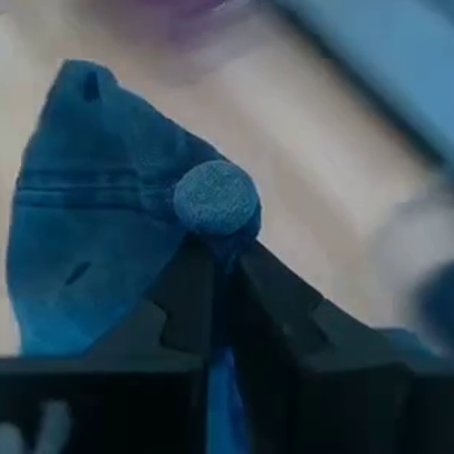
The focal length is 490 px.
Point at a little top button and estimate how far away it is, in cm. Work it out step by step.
Position in the image: (215, 192)
Edge pixels: (174, 198), (258, 198)
Size in pixels = 258 - 174 = 84 px
Real size ~ 1.8 cm
Distance from the camera = focal length * real size / size in pixels = 490 * 1.8 / 84 = 10.5 cm
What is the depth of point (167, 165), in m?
0.128
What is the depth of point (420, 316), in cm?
40.1
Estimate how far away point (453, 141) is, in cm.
48.9
